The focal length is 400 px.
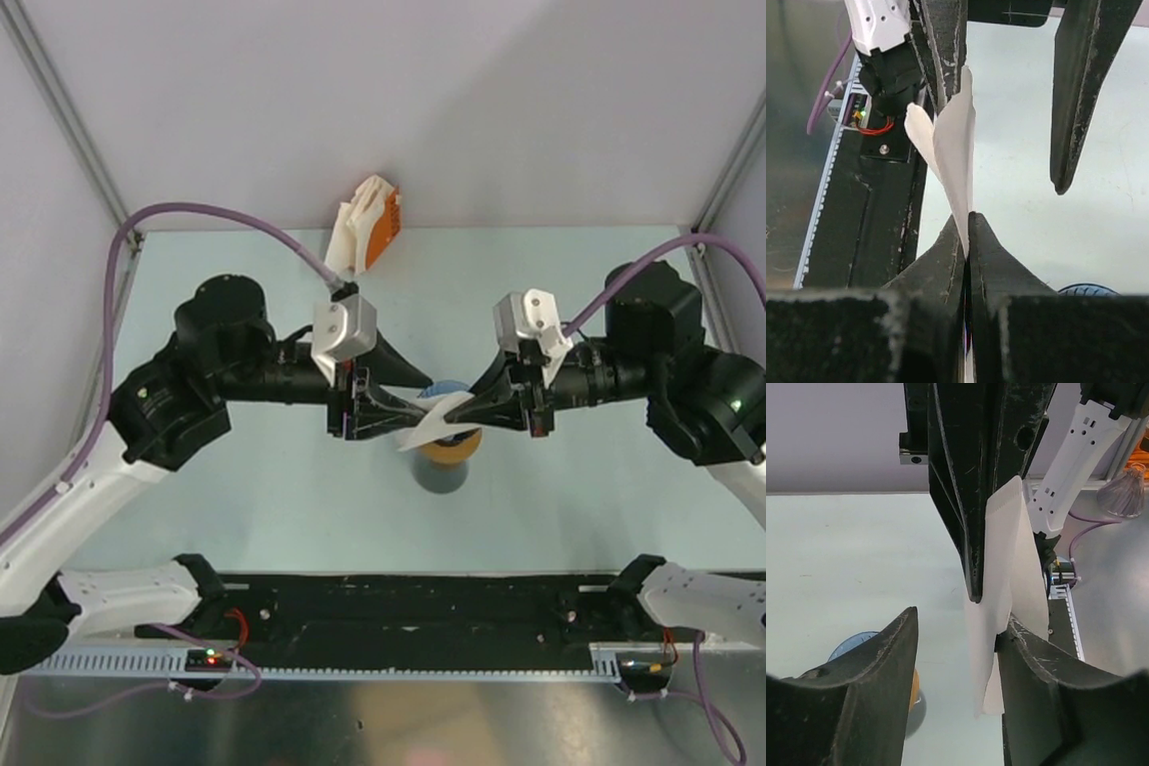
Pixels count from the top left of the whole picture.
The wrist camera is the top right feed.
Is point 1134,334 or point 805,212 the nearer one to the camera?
point 1134,334

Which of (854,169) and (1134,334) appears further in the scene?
(854,169)

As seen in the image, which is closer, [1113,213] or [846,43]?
[1113,213]

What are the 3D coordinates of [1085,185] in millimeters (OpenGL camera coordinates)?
(194, 9, -602)

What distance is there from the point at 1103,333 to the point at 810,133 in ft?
2.109

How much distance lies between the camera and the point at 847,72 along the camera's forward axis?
0.675 metres

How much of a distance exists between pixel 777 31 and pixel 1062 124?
72.5 centimetres

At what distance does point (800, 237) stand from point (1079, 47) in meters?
0.504

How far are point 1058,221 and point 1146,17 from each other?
526mm

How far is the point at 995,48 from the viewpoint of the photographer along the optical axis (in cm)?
71.4

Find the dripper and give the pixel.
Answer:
(1090,289)

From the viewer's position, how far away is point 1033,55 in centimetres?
71.2

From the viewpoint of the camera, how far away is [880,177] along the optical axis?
1.940 ft

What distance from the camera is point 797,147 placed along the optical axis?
2.001 feet

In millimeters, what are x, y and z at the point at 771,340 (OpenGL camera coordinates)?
(-15, -12, -33)

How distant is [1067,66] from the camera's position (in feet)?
0.450

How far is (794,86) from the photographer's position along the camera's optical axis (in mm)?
659

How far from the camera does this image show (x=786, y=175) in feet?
1.931
